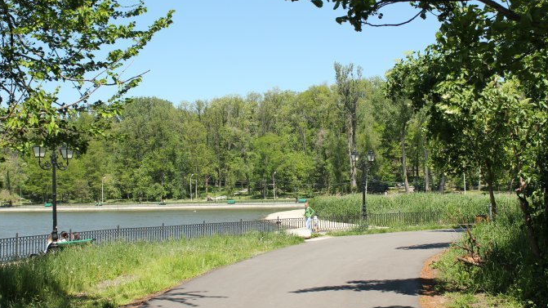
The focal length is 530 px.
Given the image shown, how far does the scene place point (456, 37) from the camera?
6.06 metres

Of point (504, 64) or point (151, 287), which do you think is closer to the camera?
point (504, 64)

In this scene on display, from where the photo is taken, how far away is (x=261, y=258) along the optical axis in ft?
54.8

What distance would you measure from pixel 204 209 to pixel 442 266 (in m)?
67.6

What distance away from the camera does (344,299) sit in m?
9.80

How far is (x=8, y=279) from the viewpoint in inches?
410

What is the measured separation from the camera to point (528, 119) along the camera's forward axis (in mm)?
12238

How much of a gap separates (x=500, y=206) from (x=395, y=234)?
9.67 metres

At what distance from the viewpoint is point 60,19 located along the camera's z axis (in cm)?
1060

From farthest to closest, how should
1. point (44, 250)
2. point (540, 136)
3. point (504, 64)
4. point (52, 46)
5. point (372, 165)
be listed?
1. point (372, 165)
2. point (44, 250)
3. point (52, 46)
4. point (540, 136)
5. point (504, 64)

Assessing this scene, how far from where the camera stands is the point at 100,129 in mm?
10140

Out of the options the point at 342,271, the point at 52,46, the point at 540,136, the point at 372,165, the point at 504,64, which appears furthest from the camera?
the point at 372,165

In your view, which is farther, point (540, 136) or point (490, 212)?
point (490, 212)

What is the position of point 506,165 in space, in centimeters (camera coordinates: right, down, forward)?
(767, 38, 1734)

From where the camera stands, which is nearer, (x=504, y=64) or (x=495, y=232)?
(x=504, y=64)

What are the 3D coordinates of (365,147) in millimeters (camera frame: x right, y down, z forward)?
(13858, -986, 79643)

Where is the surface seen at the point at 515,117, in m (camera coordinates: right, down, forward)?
(5.66, -0.86, 12.33)

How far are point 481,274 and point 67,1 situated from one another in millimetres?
9986

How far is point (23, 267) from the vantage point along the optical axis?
11.5m

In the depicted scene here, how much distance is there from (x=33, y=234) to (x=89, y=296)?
2831 cm

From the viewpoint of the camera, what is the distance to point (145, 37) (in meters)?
12.1

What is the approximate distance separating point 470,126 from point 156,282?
9066 mm

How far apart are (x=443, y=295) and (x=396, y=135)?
63475mm
